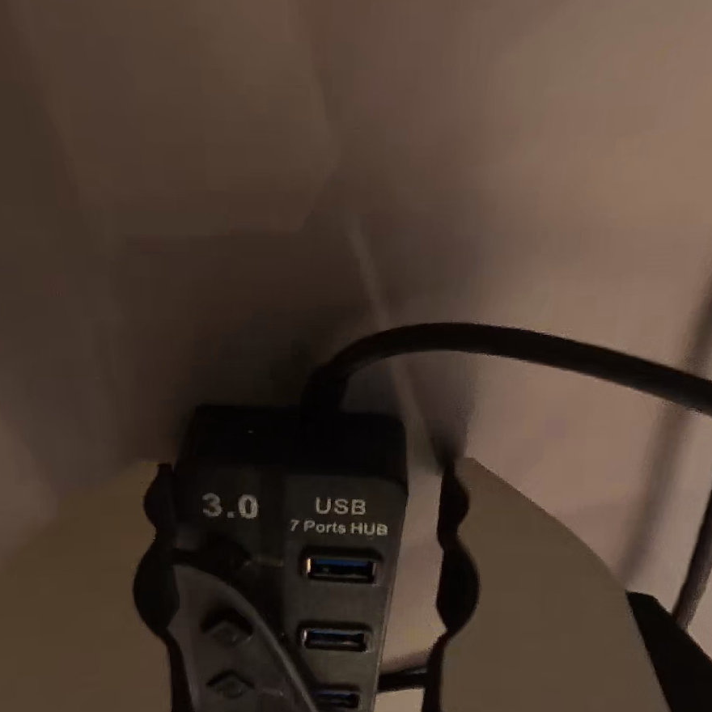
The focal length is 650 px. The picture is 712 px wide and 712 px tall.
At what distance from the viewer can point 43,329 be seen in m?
0.13

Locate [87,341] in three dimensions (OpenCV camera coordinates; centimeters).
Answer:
(-5.4, -0.1, 13.1)

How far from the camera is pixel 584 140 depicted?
11.7 cm

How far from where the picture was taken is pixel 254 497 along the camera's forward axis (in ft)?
0.40

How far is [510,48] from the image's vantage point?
4.37 inches

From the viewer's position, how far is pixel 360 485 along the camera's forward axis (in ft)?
0.40

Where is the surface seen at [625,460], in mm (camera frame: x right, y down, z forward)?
(58, 25, 146)

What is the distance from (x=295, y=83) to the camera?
0.11m

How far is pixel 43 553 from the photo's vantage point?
0.09 meters

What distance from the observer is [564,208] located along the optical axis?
0.399ft

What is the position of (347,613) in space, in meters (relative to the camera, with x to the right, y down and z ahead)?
(-0.002, 0.057, 0.133)

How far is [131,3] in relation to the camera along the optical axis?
10.7 centimetres
